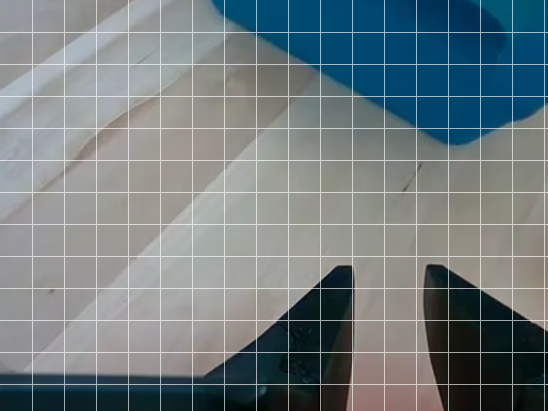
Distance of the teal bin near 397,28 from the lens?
19 centimetres.
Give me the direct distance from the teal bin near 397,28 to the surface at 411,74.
3 centimetres.
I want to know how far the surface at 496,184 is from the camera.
24 centimetres.
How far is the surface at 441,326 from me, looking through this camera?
9 centimetres.
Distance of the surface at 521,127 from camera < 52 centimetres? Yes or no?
Yes.
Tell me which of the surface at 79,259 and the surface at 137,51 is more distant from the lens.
The surface at 137,51.
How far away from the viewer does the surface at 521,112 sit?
20 centimetres.
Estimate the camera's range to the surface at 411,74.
21 centimetres.
